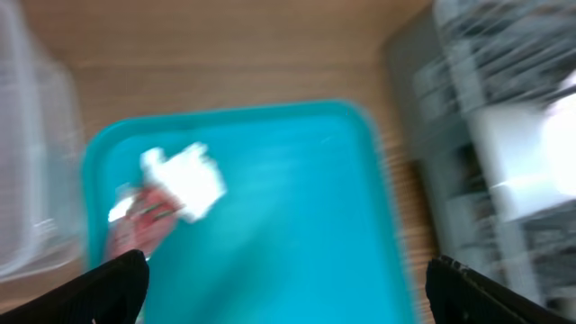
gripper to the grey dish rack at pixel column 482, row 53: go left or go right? Right.
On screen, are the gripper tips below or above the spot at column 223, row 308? Above.
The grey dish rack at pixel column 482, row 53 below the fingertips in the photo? No.
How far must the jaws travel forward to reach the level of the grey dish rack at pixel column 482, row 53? 33.5 cm.
